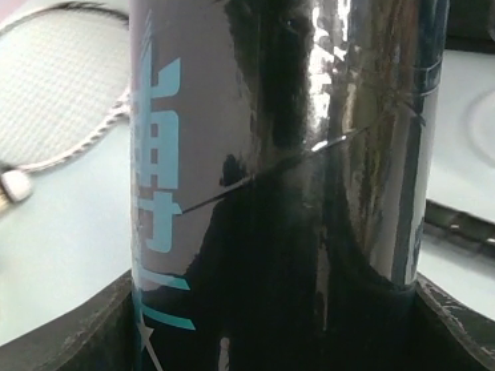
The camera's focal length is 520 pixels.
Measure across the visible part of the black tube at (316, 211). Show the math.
Real span ≈ 5.9 cm
Edge pixels: (133, 211), (422, 211)
Span in the image = 422 - 133 = 289 px
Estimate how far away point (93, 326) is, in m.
0.100
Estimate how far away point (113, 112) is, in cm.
46.4
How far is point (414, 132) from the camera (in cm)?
9.9
